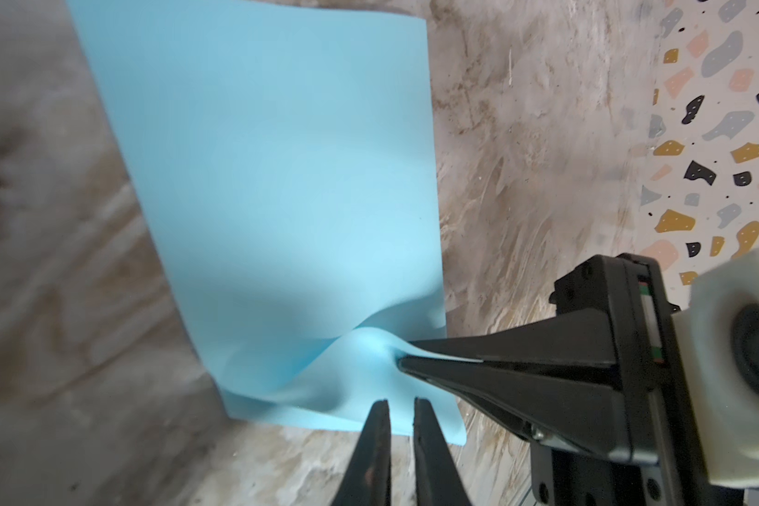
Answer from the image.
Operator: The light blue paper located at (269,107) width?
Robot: 10.3 cm
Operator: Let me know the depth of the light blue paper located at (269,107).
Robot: 8.9 cm
